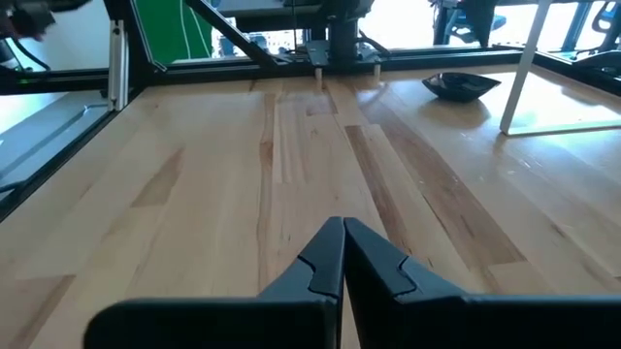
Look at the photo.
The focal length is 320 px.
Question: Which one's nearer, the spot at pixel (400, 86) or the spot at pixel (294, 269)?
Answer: The spot at pixel (294, 269)

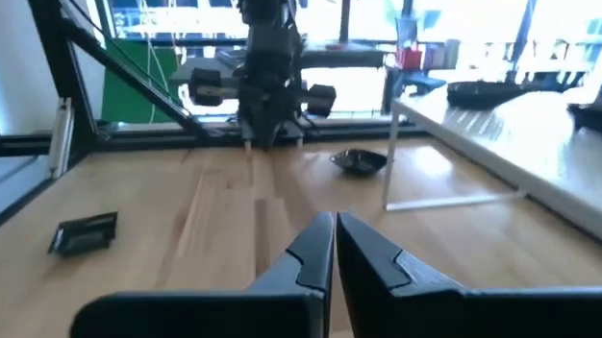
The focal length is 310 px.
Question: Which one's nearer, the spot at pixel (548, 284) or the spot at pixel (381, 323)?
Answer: The spot at pixel (381, 323)

